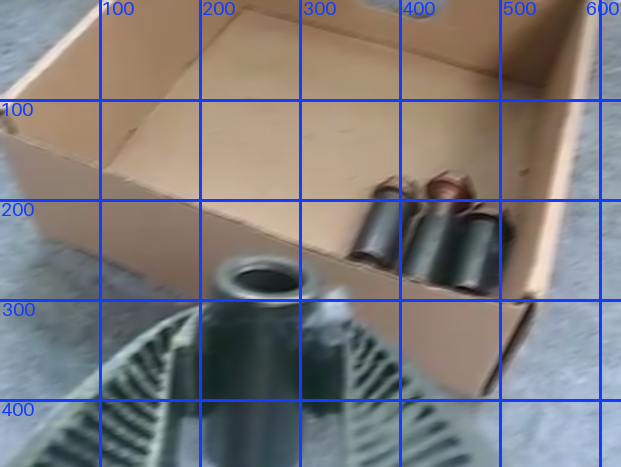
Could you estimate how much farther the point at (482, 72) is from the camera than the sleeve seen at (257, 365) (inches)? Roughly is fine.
10 inches

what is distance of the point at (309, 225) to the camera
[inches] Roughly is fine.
11 inches

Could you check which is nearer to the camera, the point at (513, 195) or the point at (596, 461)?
the point at (596, 461)

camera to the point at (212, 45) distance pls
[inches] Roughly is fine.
14 inches

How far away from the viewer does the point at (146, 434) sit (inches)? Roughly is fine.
4 inches

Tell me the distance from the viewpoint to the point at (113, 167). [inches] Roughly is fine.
12 inches

